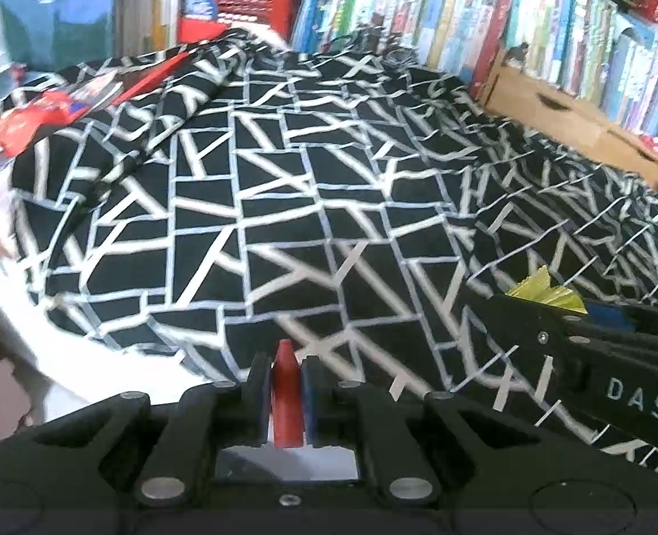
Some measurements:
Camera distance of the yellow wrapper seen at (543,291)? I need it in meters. Approximately 0.184 meters.
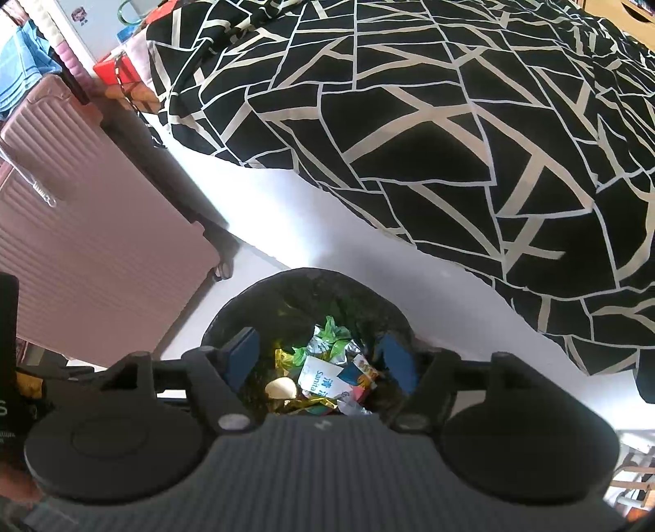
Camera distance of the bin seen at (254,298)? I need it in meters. Approximately 0.453 meters.
